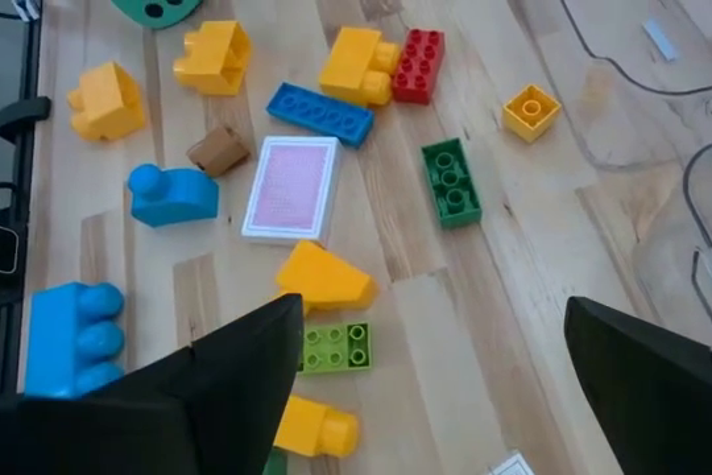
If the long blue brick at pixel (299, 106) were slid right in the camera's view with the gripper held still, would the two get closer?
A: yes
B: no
A
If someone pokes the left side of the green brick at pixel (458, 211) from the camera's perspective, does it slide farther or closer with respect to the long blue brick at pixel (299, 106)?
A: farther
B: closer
A
